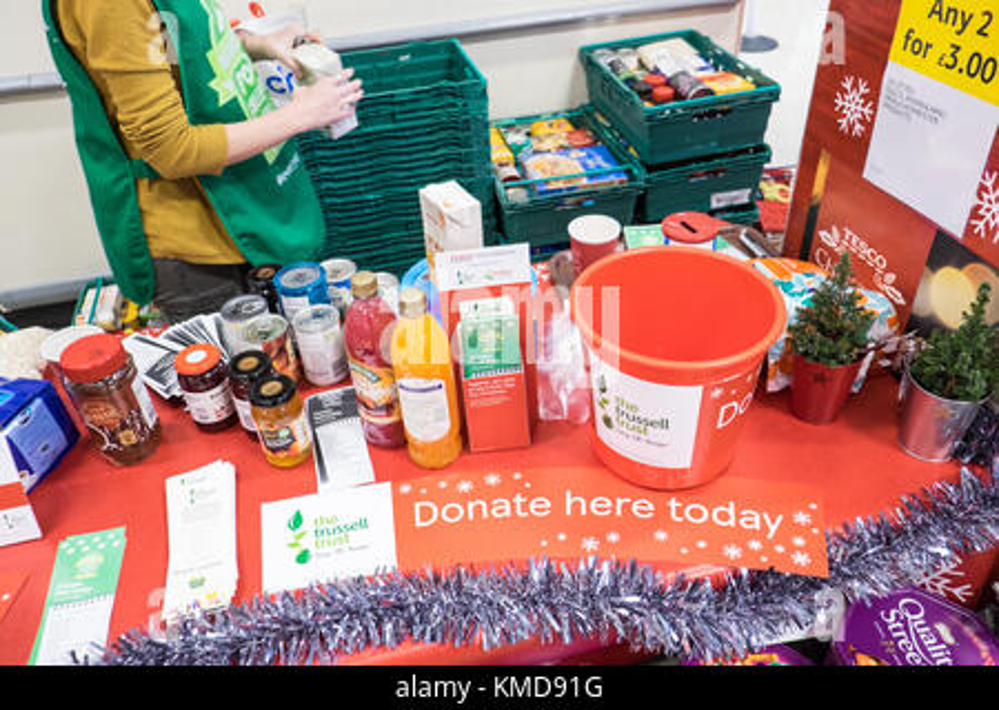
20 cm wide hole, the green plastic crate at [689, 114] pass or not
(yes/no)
no

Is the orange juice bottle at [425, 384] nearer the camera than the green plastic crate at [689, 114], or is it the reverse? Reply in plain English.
Pretty sure it's the orange juice bottle.

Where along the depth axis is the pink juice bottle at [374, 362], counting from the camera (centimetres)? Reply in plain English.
The camera is 118.4 cm from the pink juice bottle at [374, 362].

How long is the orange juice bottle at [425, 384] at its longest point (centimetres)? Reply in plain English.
Around 21.5 cm long.

